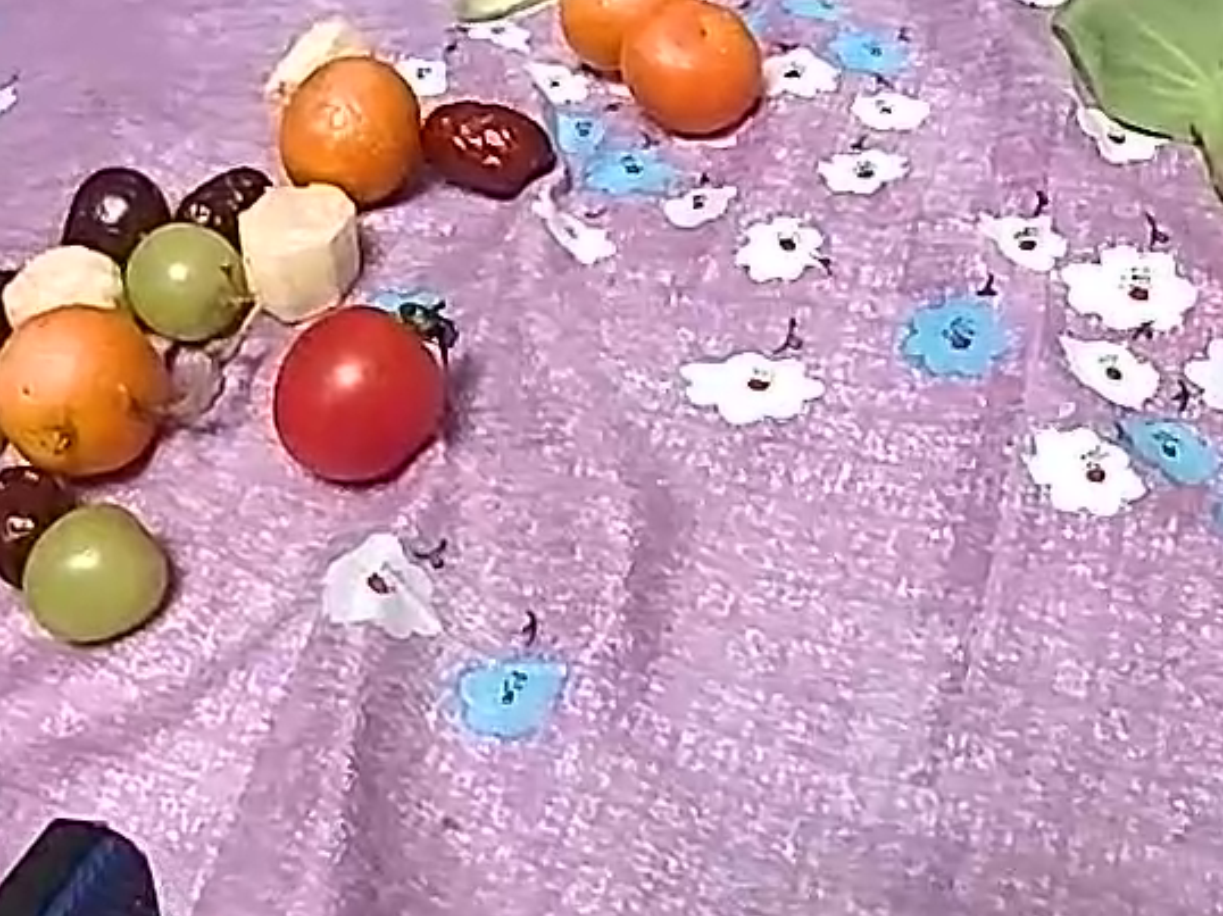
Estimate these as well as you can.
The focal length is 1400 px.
Am I right that the smaller red tomato at pixel (353, 392) is wider than 3.1 inches?
no
How far back from the lens is the smaller red tomato at pixel (353, 392)? No need to be exact.
10 inches
